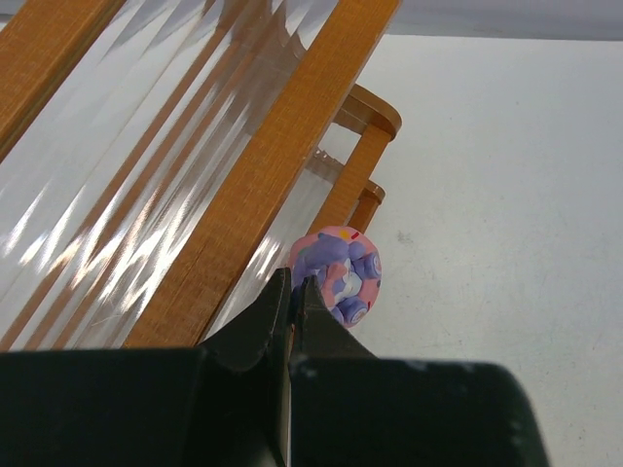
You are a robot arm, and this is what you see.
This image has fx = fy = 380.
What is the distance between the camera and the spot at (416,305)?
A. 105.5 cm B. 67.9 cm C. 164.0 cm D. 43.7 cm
D
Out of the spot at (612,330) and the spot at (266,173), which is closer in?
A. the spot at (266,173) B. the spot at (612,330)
A
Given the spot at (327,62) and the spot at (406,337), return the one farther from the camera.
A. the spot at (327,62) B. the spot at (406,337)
B
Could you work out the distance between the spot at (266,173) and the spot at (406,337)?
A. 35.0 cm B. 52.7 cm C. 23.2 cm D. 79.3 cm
A
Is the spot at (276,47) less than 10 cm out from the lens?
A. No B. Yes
A
